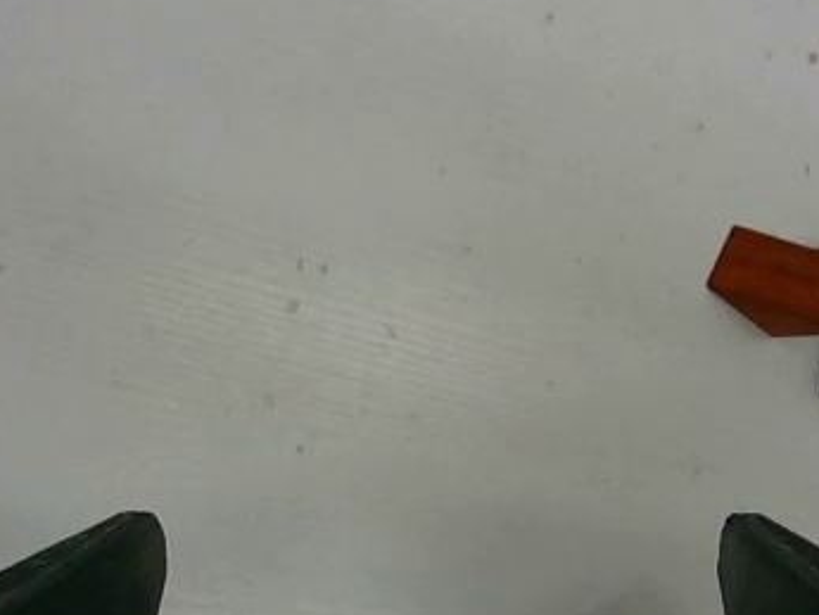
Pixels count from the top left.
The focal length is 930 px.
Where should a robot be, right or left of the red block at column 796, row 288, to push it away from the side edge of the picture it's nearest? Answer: right
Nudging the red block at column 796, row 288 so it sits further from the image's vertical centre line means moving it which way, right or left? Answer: right
